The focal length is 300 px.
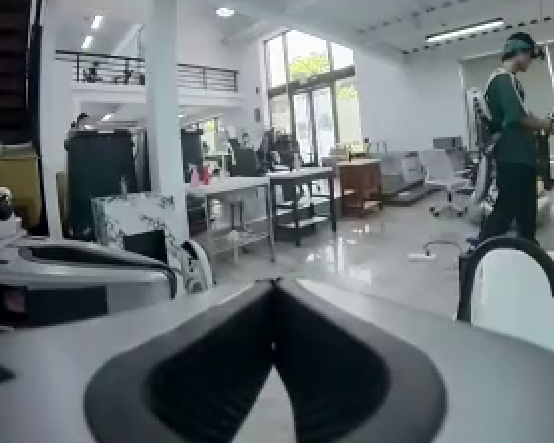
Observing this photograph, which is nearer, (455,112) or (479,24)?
(479,24)

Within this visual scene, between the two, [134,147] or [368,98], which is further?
[368,98]

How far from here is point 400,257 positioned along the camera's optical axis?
2.86 meters

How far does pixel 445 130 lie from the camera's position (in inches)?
200.40

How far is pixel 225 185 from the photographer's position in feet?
9.21

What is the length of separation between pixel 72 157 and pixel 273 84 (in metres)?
4.15

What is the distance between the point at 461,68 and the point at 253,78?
4073mm

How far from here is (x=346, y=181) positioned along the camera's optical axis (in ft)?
14.99

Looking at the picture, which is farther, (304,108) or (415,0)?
(304,108)

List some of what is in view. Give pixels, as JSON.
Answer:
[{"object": "faucet", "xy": [545, 259]}]

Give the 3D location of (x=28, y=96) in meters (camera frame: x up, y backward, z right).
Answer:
(1.248, -2.645, -2.889)

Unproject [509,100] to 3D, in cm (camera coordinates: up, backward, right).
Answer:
(68.8, -154.4, 152.2)

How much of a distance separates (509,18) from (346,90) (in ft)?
10.95

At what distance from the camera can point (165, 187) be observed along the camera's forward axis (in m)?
2.52

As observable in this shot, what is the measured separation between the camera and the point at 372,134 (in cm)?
562.9

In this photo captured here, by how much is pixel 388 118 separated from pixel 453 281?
13.503 ft

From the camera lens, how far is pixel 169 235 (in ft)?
6.99

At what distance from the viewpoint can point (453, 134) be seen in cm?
505.8
